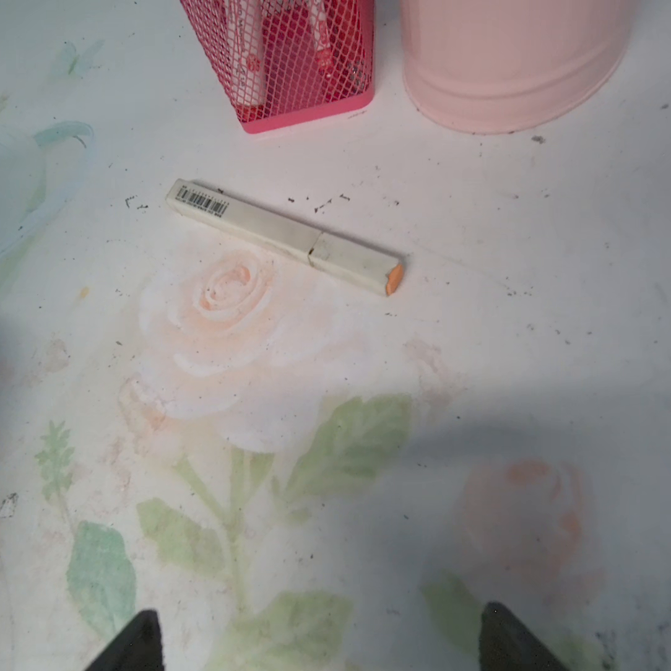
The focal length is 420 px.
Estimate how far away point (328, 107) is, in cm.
20.6
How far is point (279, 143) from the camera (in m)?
0.22
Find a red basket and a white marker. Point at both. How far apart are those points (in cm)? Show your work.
Red basket: at (288, 52), depth ≈ 18.8 cm
White marker: at (359, 264), depth ≈ 17.1 cm
Gap in the image plane ≈ 9.8 cm
Depth gap = 18.8 - 17.1 = 1.7 cm
Straight-line distance = √(gap in the image plane² + depth gap²) = √(9.8² + 1.7²) = 9.9 cm
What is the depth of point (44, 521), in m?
0.19
